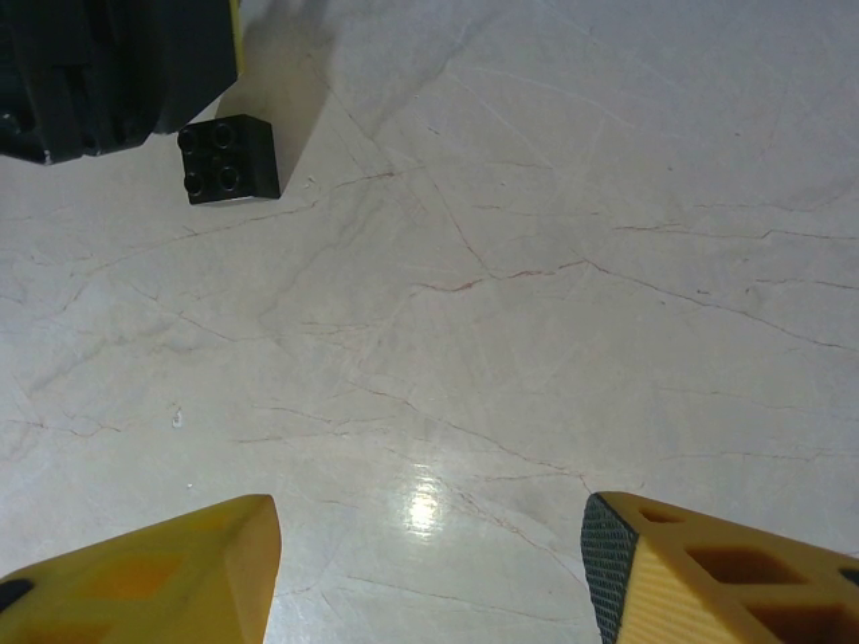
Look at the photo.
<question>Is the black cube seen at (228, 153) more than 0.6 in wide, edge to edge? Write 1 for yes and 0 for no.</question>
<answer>1</answer>
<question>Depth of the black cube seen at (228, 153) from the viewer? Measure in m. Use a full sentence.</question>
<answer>The z-distance from the camera to the black cube seen at (228, 153) is 0.204 m.</answer>
